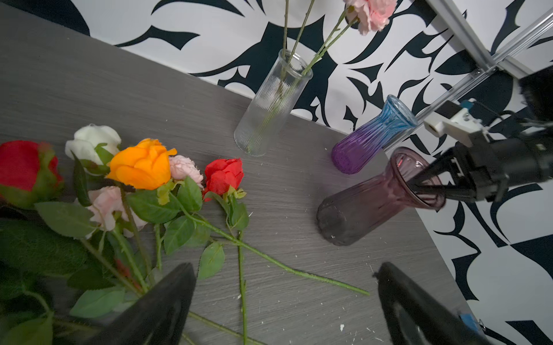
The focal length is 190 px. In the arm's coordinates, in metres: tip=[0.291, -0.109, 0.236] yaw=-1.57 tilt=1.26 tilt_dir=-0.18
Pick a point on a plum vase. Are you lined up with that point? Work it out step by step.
Plum vase: pixel (359, 209)
Spot straight below the gripper: (191, 324)
Error right in the image ~ 0.225 m
Error up in the image ~ 0.157 m
Image right, in the arm's axes = (cos(yaw), sin(yaw)) = (cos(-1.57), sin(-1.57)) = (0.001, -1.000)
Image up, in the arm's axes = (-sin(yaw), cos(yaw)) = (1.000, 0.001)
Move = error right * image right + error up * image up = 0.225 * (0.001, -1.000) + 0.157 * (1.000, 0.001) = (0.157, -0.225) m
New position = tip + move = (0.291, -0.109) + (0.157, -0.225) = (0.448, -0.334) m
Distance to move = sqrt(0.157**2 + (-0.225)**2) = 0.274 m
Lined up (within 0.02 m)? 0.274 >= 0.02, so no
